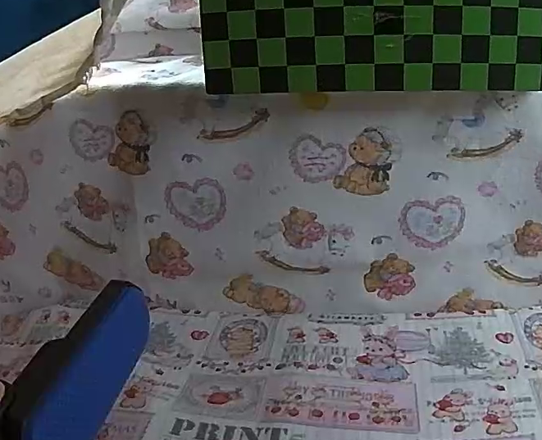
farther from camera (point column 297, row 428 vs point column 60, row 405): point column 297, row 428
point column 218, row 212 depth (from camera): 0.284 meters
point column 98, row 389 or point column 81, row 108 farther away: point column 81, row 108
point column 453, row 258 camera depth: 0.275 meters
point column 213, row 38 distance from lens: 0.219 meters
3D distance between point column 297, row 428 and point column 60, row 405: 0.160 meters
